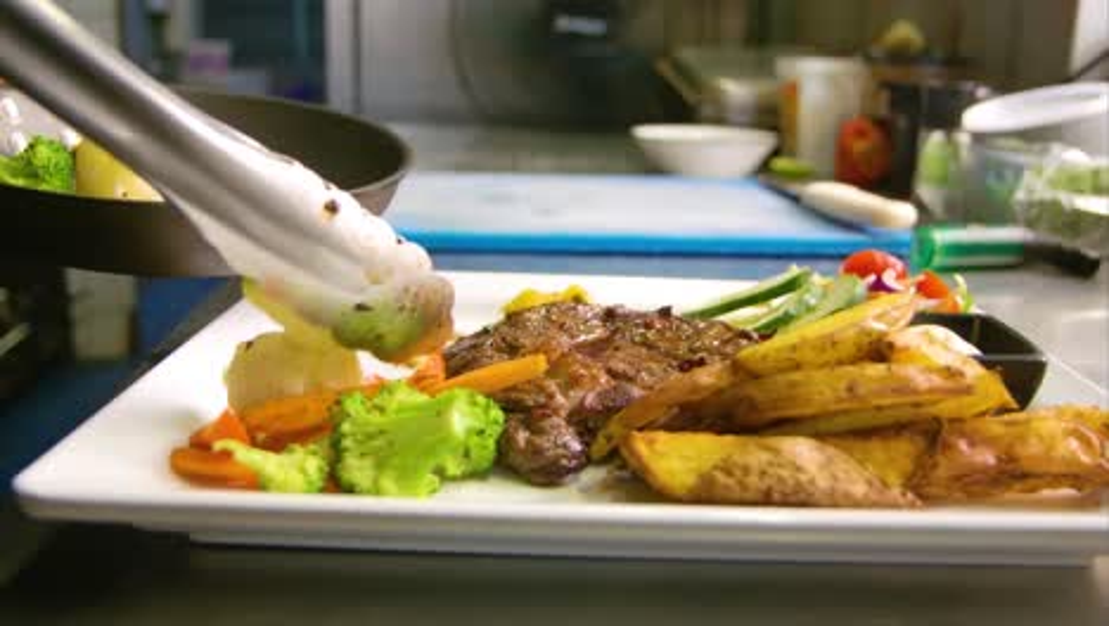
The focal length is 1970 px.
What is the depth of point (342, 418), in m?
0.720
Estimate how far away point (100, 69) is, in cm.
60.5
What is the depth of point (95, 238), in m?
0.776
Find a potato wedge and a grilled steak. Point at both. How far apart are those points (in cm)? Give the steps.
Potato wedge: pixel (757, 470), depth ≈ 68.0 cm
Grilled steak: pixel (584, 373), depth ≈ 76.8 cm
Difference in the image plane ≈ 6.6 cm
Depth difference = 76.8 − 68.0 = 8.8 cm
Total distance = √(difference in the image plane² + depth difference²) = √(6.6² + 8.8²) = 11.0 cm
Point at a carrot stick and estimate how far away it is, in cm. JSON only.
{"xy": [295, 413], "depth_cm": 74.1}
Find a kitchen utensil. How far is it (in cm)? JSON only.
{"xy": [847, 202], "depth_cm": 127.0}
